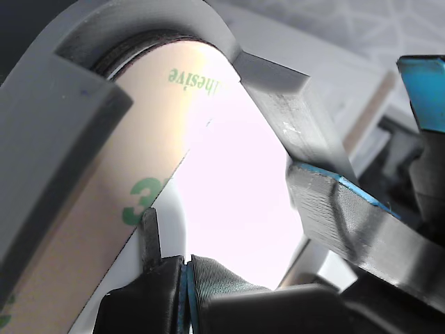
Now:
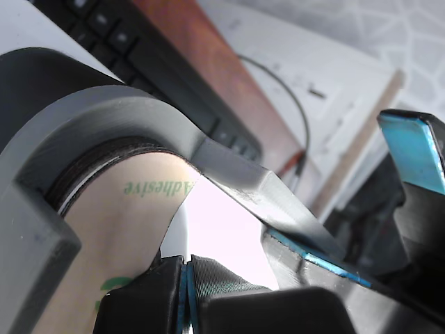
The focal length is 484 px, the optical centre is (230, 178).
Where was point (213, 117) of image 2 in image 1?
hidden
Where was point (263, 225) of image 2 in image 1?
[289, 159]
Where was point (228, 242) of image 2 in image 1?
[257, 168]
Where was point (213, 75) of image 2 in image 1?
hidden
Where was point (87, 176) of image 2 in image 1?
[133, 54]
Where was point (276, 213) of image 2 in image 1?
[310, 130]
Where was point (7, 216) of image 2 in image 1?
[46, 83]
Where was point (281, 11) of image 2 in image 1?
[273, 12]
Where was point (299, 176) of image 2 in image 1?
hidden
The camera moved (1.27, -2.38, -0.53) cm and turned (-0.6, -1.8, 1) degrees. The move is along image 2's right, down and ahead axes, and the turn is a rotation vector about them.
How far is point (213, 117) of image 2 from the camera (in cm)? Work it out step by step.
Same point in image 1: hidden, so can't triangulate
Depth ≈ 66.5 cm
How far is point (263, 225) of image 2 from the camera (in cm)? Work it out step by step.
Same point in image 1: (289, 159)
Lens distortion: small
Corrected for the turn = (289, 159) rotated by (0.6, 1.8, -1) degrees = (304, 153)
Parallax in y = 153 − 225 = -72 px
Pixels from centre = 153 − 178 = -25 px
Depth = (focal length × move down − pixels from centre × move ahead) ÷ parallax = (484 × (-2.38) − (-25) × (-0.53)) ÷ (-72) = (-1151.92 − 13.25) ÷ (-72) = -1165.17 ÷ (-72) = 16.2 cm
